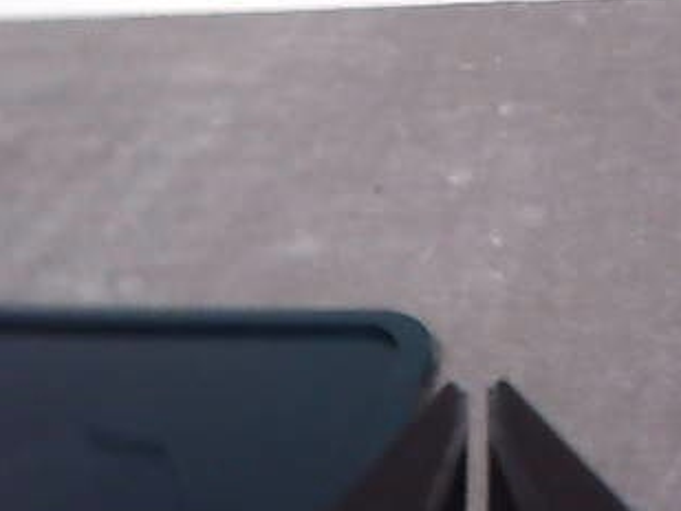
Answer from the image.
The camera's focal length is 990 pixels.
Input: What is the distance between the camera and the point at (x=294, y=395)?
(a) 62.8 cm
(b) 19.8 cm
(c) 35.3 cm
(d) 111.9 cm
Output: c
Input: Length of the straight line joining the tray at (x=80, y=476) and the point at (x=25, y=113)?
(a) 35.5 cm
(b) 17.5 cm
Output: a
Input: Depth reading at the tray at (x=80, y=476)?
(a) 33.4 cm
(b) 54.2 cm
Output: a
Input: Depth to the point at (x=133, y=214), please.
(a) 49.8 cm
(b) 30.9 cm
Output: a
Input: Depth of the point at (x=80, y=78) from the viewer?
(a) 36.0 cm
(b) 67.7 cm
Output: b
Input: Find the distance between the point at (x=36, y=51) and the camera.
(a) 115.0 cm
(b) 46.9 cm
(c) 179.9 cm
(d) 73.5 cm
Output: d
